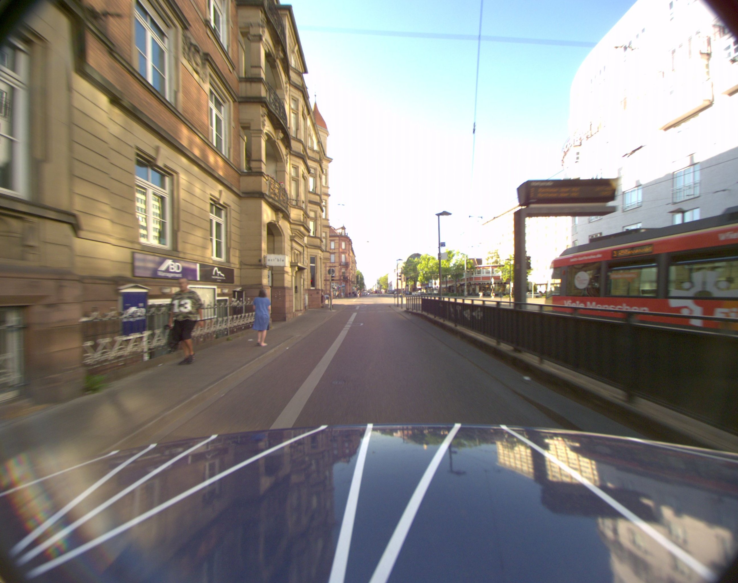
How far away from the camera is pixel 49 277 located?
3.49m

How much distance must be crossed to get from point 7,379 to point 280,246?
1101cm

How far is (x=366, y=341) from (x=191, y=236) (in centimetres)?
624

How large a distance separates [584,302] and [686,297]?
3.11 metres

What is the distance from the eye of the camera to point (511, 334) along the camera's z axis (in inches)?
196

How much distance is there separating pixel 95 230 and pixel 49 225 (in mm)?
1843

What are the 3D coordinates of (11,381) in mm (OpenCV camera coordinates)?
(-4415, 1076, 3189)

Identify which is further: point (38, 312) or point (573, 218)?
point (573, 218)

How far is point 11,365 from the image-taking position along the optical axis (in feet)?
10.5

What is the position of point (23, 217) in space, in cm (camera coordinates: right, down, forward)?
(-423, -94, 316)

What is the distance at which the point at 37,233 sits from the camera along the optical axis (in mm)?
3364

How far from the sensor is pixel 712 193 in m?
15.2

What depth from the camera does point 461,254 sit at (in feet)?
233

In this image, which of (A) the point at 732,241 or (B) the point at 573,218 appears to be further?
(A) the point at 732,241

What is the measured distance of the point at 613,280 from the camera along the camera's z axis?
8605 millimetres

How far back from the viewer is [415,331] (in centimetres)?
1026

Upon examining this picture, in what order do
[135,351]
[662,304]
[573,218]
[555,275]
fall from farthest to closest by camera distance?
[555,275] → [662,304] → [135,351] → [573,218]

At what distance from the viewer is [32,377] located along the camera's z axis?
3276 millimetres

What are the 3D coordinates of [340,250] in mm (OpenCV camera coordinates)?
(-7897, -11666, 69521)

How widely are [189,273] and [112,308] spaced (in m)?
2.58

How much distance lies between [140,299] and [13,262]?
289cm

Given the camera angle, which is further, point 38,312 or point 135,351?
point 135,351

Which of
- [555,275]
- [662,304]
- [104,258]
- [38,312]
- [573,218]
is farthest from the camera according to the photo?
[555,275]
